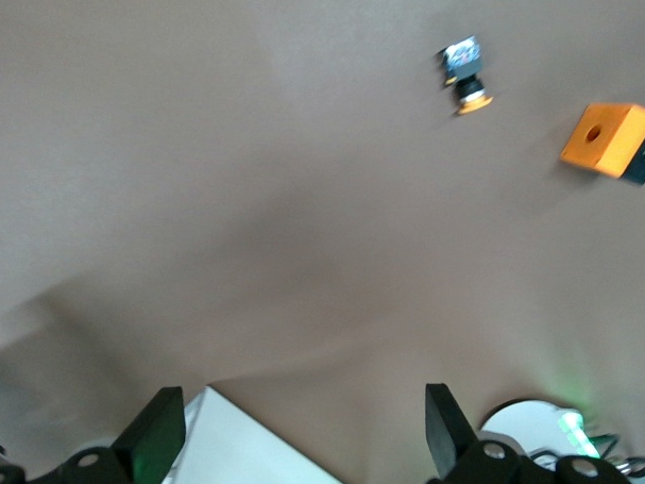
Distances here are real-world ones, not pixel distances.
How far apart, point to point, are point (598,105) and point (351,137)? No need to be exact.
=> 30 centimetres
Let me check the distance from point (436,54) to point (371,468). No need to be exact.
=> 64 centimetres
Quick one: point (598,105) or point (540,478), which is farther out from the camera?
=> Point (598,105)
Where along the depth axis is point (103,184), counting from the camera? No need to be exact.
=> 52 centimetres
Out of point (436,54) and point (371,468), which one is the farther away?
=> Point (371,468)
